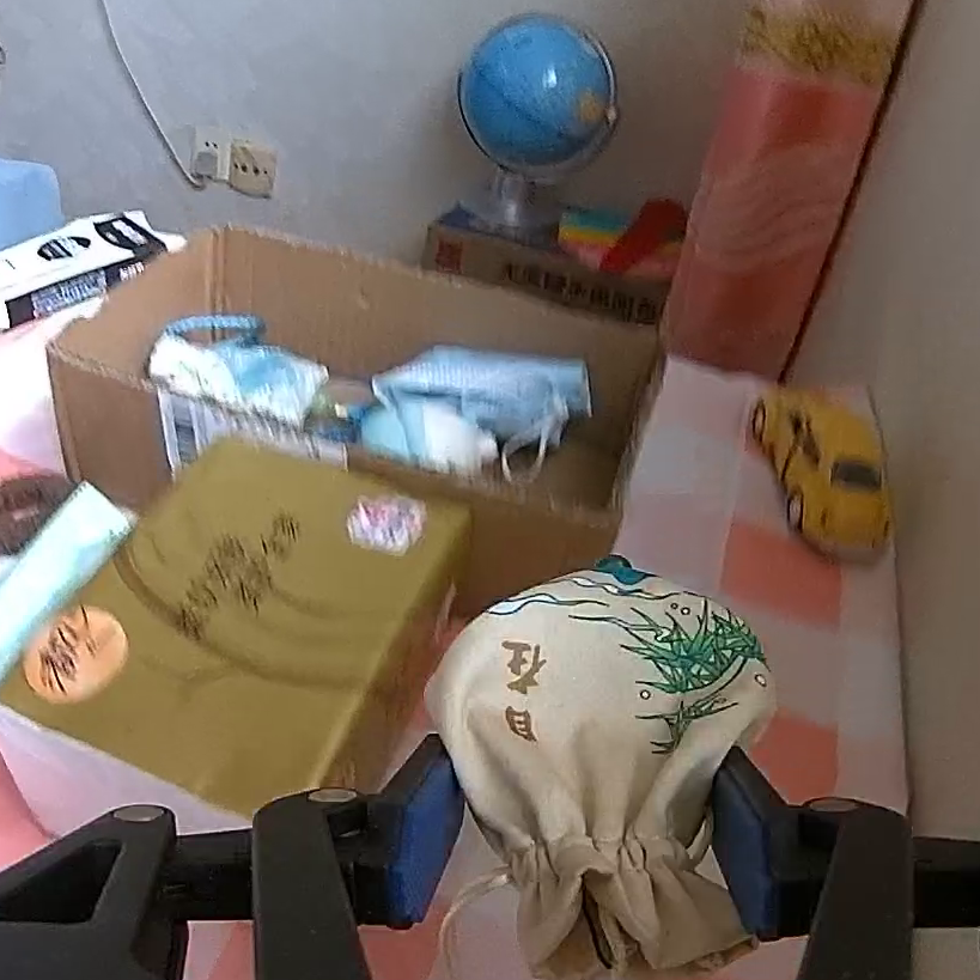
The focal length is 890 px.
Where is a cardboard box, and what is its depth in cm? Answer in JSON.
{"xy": [360, 315], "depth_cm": 39.8}
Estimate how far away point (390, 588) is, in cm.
24.6
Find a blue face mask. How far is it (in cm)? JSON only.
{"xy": [519, 401], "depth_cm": 36.8}
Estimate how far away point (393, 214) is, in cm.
130.8
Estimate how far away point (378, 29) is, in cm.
112.4
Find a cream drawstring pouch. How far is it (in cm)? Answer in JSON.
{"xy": [592, 704], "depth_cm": 12.9}
